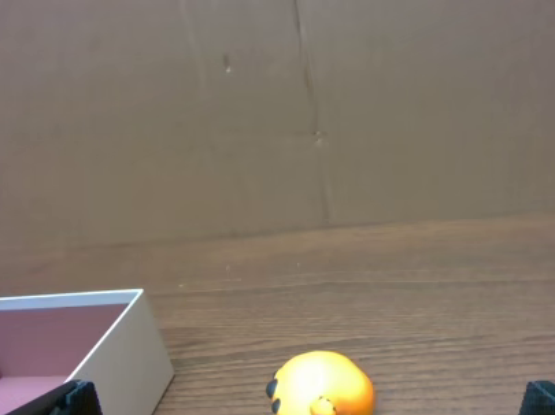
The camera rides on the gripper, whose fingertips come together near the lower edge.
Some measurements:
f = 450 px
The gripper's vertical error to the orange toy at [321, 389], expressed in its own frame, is 126 mm down.
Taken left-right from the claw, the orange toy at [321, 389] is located 11 mm right.
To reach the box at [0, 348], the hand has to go left.
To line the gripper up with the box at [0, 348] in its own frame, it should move 282 mm left and 186 mm down.
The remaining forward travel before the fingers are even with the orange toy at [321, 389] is 142 mm.
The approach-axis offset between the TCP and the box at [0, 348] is 257 mm.
